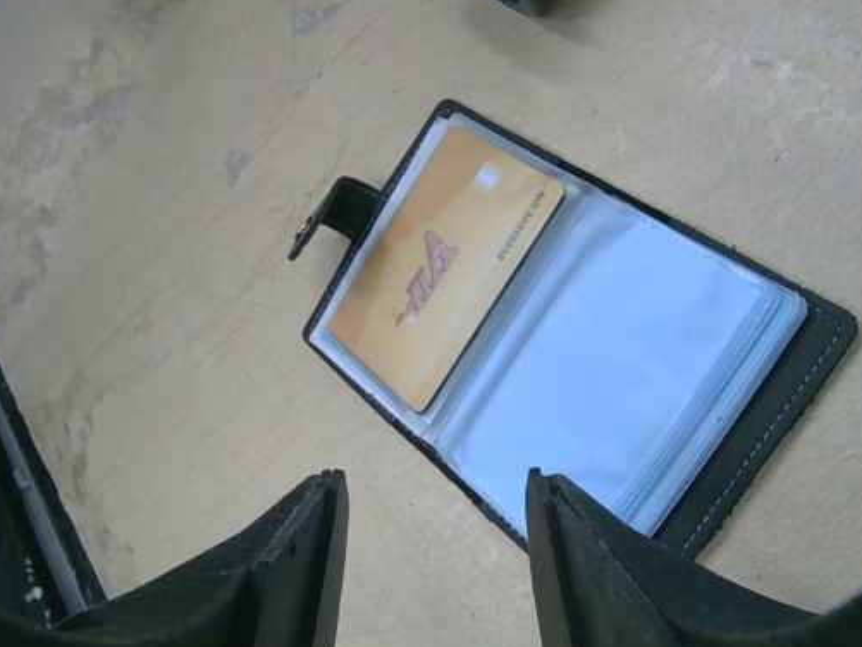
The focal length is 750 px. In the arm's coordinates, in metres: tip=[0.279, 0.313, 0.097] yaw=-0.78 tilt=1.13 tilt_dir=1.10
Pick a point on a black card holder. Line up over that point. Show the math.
Black card holder: pixel (694, 529)
Where the gripper would land: (594, 468)
Offset right in the image ≈ 0.029 m
Offset up in the image ≈ -0.016 m
Image right, in the arm's axes = (cos(yaw), sin(yaw)) = (cos(-0.78), sin(-0.78)) = (0.711, -0.703)
Image up, in the arm's axes = (-sin(yaw), cos(yaw)) = (0.703, 0.711)
Move = offset right × image right + offset up × image up = 0.029 × (0.711, -0.703) + (-0.016) × (0.703, 0.711) = (0.009, -0.032) m
Target = tip + move = (0.279, 0.313) + (0.009, -0.032) = (0.288, 0.281) m
Distance to move = √(0.009² + (-0.032)²) = 0.033 m
Lined up to begin with (within 0.02 m)? 0.033 ≥ 0.02, so no
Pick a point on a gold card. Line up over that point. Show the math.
Gold card: pixel (480, 202)
Where the gripper would land: (594, 468)
Offset right in the image ≈ -0.033 m
Offset up in the image ≈ 0.086 m
Image right, in the arm's axes = (cos(yaw), sin(yaw)) = (cos(-0.78), sin(-0.78)) = (0.711, -0.703)
Image up, in the arm's axes = (-sin(yaw), cos(yaw)) = (0.703, 0.711)
Move = offset right × image right + offset up × image up = -0.033 × (0.711, -0.703) + 0.086 × (0.703, 0.711) = (0.037, 0.084) m
Target = tip + move = (0.279, 0.313) + (0.037, 0.084) = (0.316, 0.397) m
Distance to move = √(0.037² + 0.084²) = 0.092 m
Lined up to begin with (within 0.02 m)? 0.092 ≥ 0.02, so no
